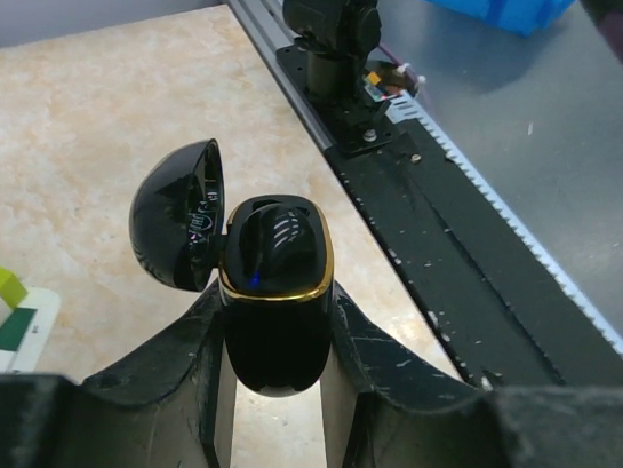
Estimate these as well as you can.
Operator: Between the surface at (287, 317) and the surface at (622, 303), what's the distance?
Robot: 41 centimeters
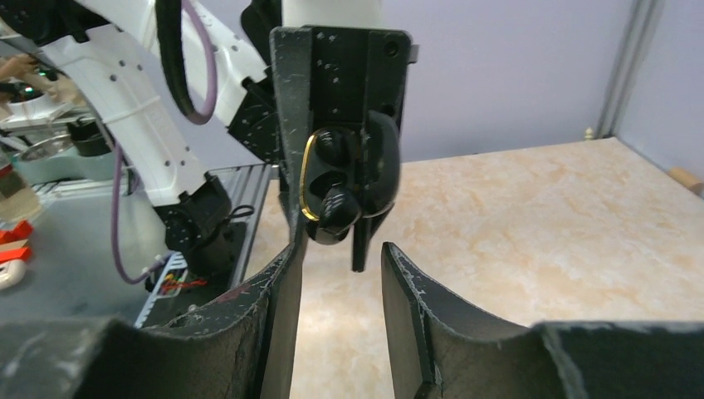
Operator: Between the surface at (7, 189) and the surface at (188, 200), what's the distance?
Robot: 53 centimeters
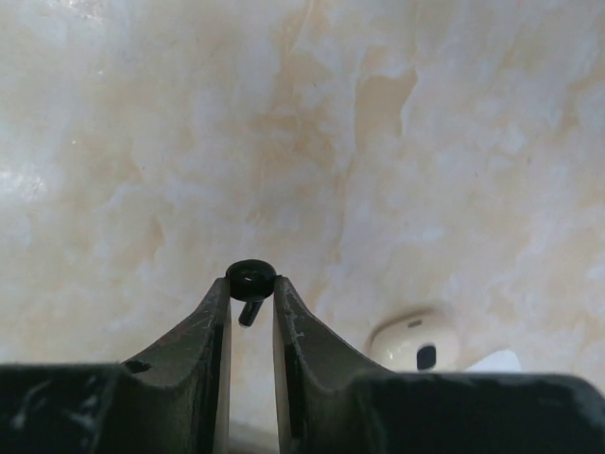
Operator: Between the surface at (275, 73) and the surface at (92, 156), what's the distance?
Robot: 9 centimeters
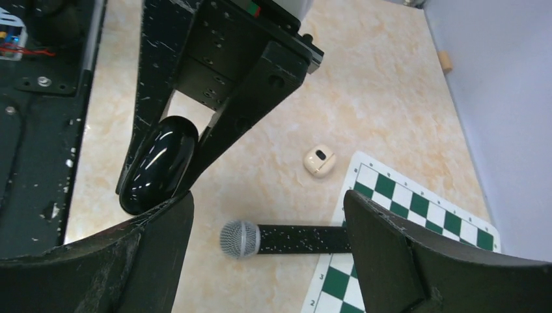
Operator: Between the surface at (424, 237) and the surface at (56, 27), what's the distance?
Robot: 49 centimeters
